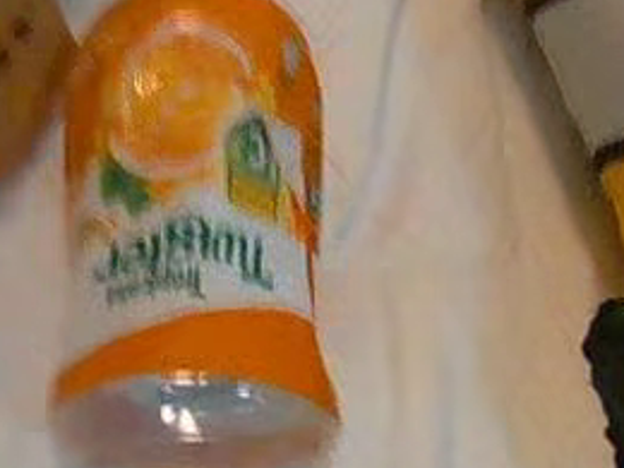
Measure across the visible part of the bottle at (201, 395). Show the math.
Physical size ≈ 5.9 cm
Opposite edges: (53, 397), (334, 394)
Size in the image = √((334 − 53)² + (397 − 394)²) = 281 px
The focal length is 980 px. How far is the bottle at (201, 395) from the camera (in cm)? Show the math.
Depth = focal length × physical size / size in the image = 980 × 5.9 / 281 = 20.6 cm
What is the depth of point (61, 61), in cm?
23.3
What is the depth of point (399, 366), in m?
0.221
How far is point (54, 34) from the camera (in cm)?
23.1
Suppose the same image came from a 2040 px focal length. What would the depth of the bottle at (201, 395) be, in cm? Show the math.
Depth = focal length × physical size / size in the image = 2040 × 5.9 / 281 = 42.8 cm
